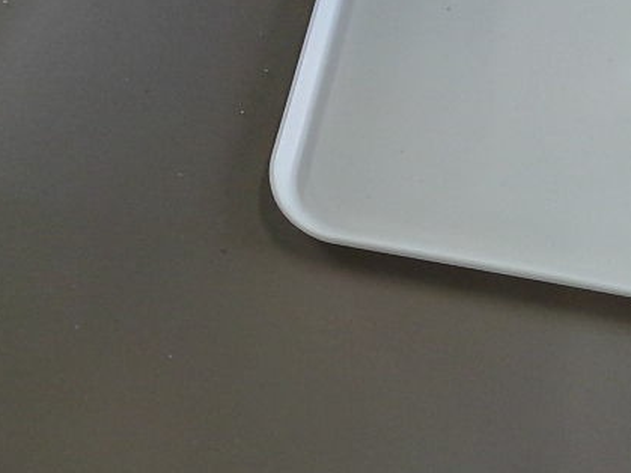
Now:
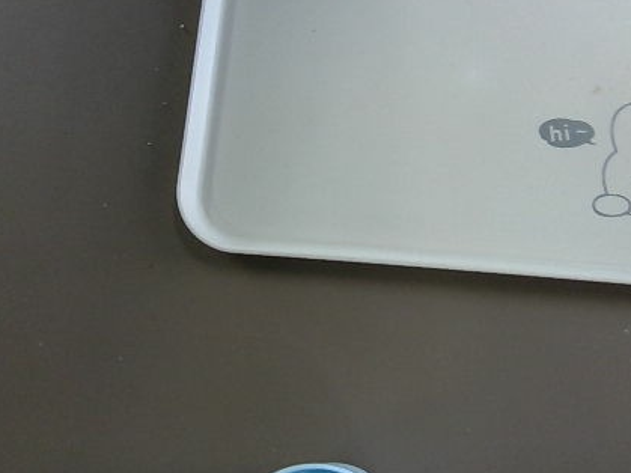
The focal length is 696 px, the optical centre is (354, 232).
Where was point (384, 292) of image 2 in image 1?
[511, 313]
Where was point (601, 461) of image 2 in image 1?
out of view
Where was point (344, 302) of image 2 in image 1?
[458, 318]
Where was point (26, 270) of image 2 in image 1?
[78, 237]
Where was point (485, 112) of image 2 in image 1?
out of view
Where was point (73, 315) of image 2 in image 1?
[124, 296]
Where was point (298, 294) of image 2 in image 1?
[402, 303]
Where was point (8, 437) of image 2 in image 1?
[20, 435]
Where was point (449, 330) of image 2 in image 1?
[592, 370]
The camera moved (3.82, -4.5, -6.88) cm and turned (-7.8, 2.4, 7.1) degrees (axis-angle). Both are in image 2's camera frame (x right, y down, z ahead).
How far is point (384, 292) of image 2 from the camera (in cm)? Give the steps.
Match in image 1: (511, 313)
Lens distortion: small
With the camera's turn undone = (511, 313) rotated by (7.8, -2.4, -7.1) degrees = (483, 200)
Parallax in x = 483 - 384 = 99 px
Pixels from centre = 483 - 354 = 129 px
Depth = (focal length · move right - pixels from centre · move ahead) / parallax = (696 · 3.82 - 129 · (-6.88)) / 99 = (2658.72 - (-887.52)) / 99 = 3546.24 / 99 = 35.8 cm
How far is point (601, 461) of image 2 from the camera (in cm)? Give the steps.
Match in image 1: out of view, so can't triangulate
Depth ≈ 33.7 cm
